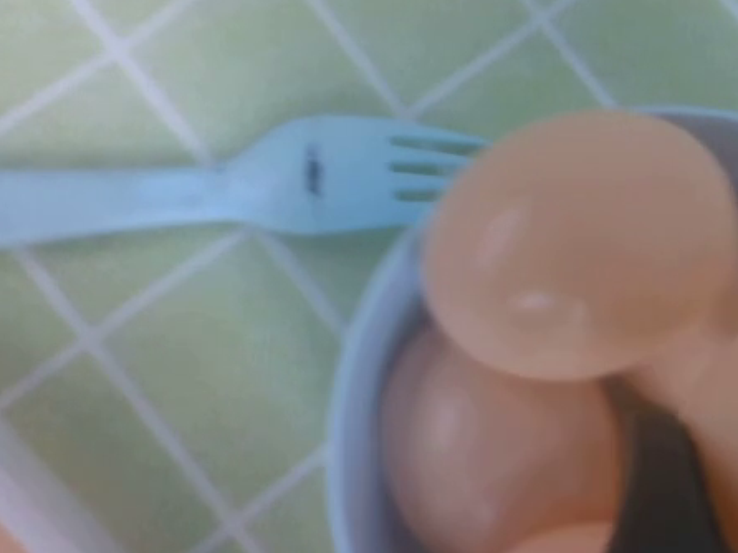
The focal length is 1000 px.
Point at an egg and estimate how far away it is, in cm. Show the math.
Pixel: (579, 244)
Endpoints: (451, 337), (706, 151)
Apparent size = sqrt((706 - 451)**2 + (337 - 151)**2) = 316 px
Real size ~ 5.3 cm
Depth = focal length * real size / apparent size = 1000 * 5.3 / 316 = 16.8 cm
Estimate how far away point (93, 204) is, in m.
0.218
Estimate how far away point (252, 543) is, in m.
0.211
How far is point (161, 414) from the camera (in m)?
0.214
